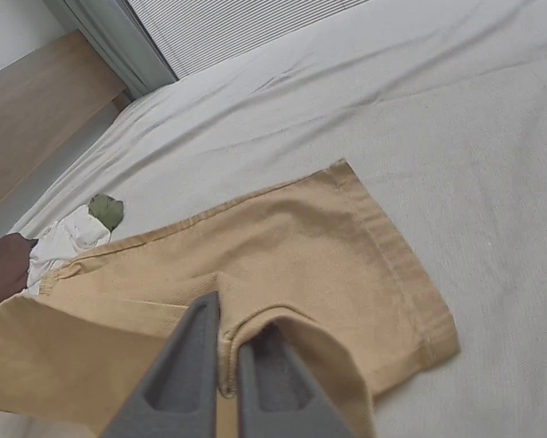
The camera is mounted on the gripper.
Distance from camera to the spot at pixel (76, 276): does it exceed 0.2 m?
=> yes
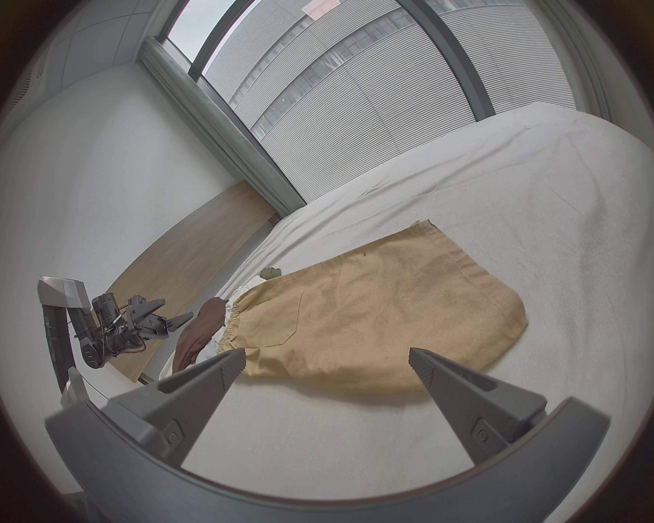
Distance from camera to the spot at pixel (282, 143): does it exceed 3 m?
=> no
